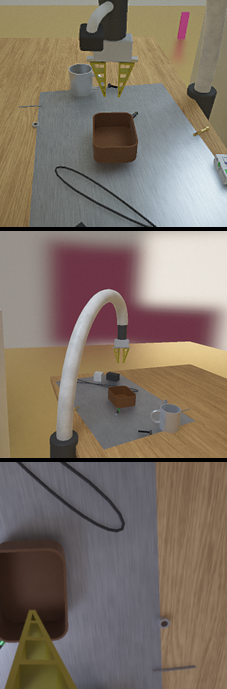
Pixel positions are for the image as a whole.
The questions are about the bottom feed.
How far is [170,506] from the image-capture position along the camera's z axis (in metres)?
0.306

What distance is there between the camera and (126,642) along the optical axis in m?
0.373

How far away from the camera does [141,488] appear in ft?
0.944

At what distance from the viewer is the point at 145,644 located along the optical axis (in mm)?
383

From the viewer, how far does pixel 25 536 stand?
0.271 m

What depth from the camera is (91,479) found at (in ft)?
0.877
